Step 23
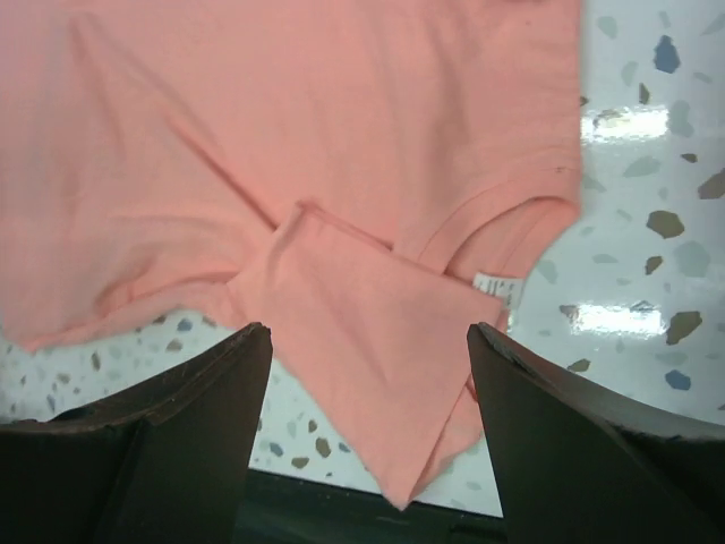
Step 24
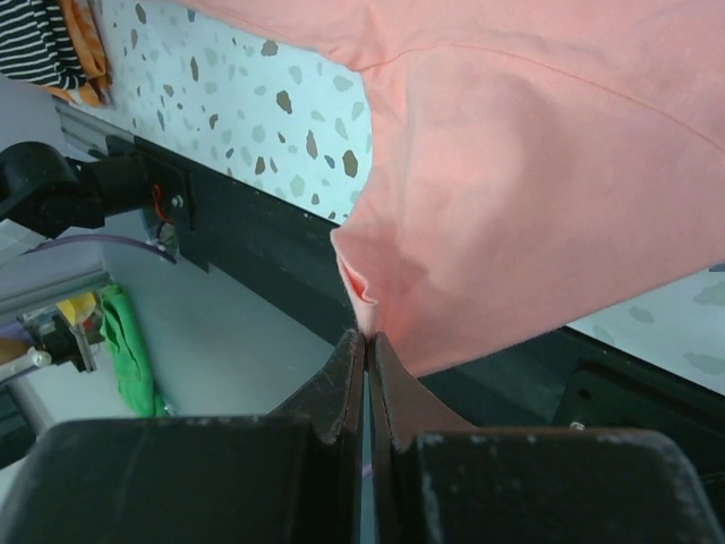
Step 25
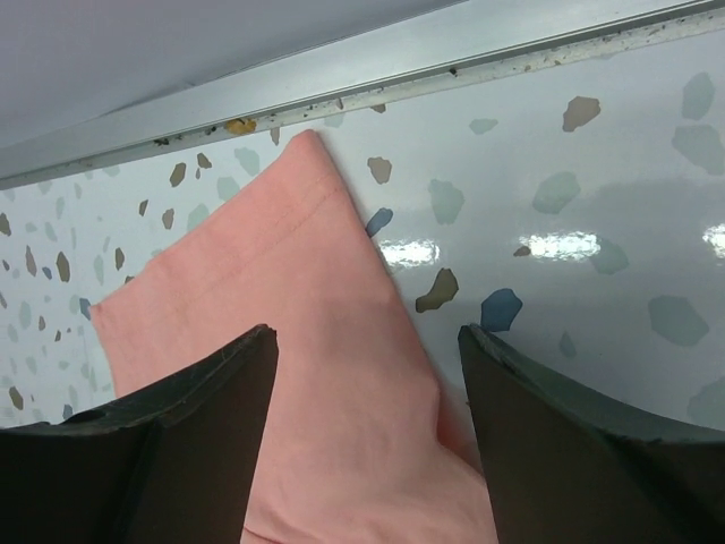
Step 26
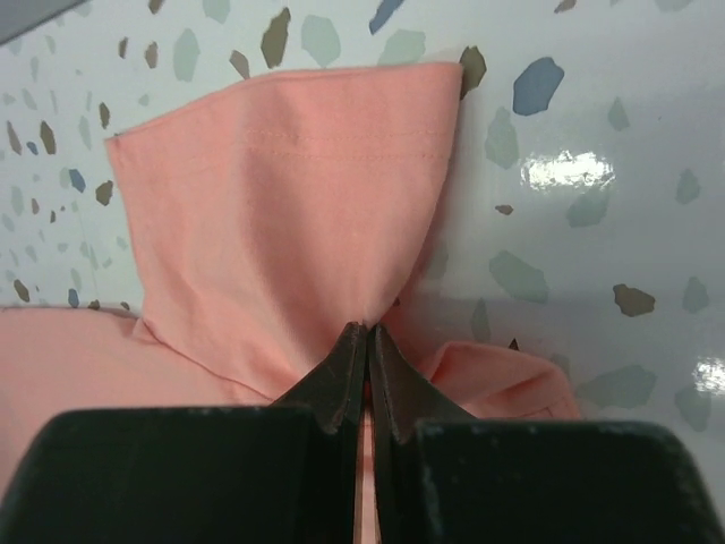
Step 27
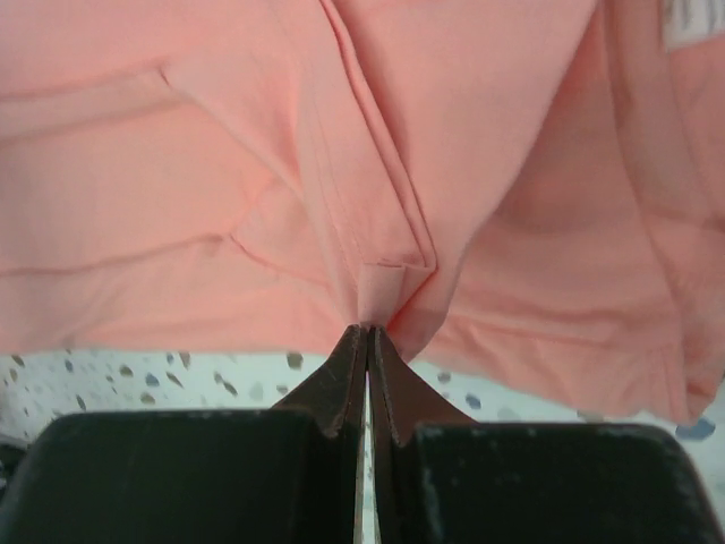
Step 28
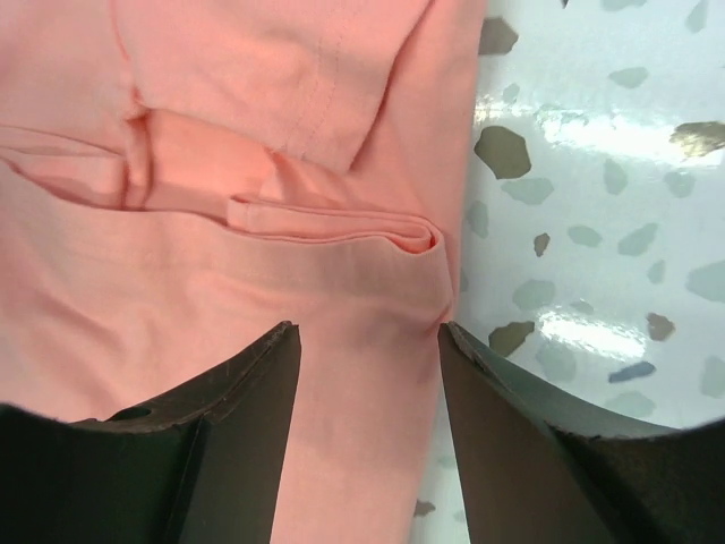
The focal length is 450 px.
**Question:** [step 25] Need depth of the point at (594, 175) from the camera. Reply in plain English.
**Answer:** 12.9cm, roughly.

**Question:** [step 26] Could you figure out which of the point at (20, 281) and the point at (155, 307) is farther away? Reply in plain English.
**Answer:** The point at (20, 281) is more distant.

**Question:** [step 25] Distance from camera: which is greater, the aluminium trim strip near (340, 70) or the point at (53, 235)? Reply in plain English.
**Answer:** The point at (53, 235), by depth.

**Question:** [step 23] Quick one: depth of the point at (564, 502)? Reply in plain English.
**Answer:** 7.6cm or so.

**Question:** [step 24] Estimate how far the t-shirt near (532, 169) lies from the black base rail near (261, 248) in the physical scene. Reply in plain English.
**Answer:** I get 28.3cm.

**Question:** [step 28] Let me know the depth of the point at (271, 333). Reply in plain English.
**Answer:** About 13.2cm from the camera.

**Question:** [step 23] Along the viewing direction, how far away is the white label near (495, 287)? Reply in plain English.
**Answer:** About 31.5cm.

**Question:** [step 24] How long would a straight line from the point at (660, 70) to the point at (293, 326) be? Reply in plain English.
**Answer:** My estimate is 34.5cm.

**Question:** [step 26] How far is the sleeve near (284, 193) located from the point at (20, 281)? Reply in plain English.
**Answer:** It's about 27.2cm.

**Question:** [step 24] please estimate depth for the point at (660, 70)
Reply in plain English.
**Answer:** 17.4cm from the camera.

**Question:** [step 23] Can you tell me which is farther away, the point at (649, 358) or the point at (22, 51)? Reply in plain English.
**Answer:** I'd go with the point at (22, 51).

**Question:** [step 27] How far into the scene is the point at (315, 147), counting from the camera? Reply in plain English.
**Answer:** That's 19.3cm.

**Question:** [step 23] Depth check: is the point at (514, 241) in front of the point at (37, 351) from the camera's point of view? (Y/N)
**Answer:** Y

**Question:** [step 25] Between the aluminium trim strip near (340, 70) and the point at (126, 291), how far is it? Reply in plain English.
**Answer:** Close to 16.9cm.

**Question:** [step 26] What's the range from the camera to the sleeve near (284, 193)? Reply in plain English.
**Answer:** Somewhere near 16.0cm.

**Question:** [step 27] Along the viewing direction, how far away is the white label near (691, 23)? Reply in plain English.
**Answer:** Approximately 15.2cm.

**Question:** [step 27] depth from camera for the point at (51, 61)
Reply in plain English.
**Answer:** 28.6cm or so.

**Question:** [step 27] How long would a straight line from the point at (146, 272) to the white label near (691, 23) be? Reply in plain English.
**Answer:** 33.6cm or so.

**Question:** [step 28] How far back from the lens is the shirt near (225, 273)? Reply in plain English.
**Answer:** Somewhere near 18.4cm.

